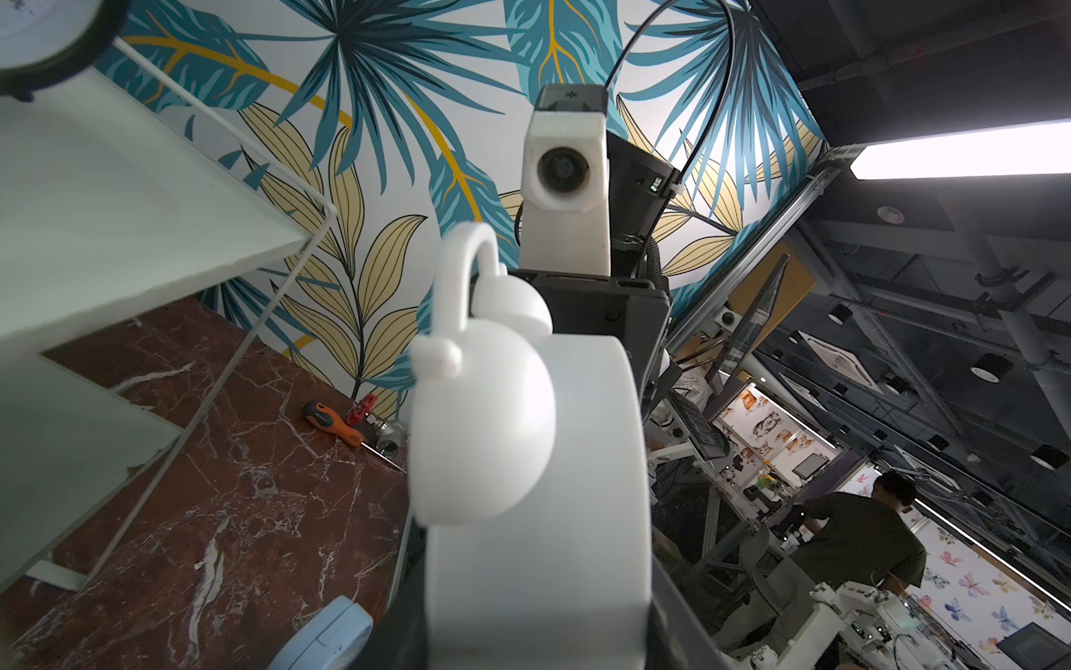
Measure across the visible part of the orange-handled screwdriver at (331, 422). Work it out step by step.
Real span ≈ 10.3 cm
Edges: (303, 406), (363, 440)
Span in the image = √((363 - 303)² + (440 - 406)²) = 69 px
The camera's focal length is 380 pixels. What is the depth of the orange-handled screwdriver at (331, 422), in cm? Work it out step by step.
Distance from the camera = focal length · real span / span in the image = 380 · 10.3 / 69 = 56.7 cm
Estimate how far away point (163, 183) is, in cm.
17.6
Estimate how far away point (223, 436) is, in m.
0.476
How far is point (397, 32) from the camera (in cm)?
57.4
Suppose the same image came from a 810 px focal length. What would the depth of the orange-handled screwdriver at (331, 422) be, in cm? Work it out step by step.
Distance from the camera = focal length · real span / span in the image = 810 · 10.3 / 69 = 120.9 cm
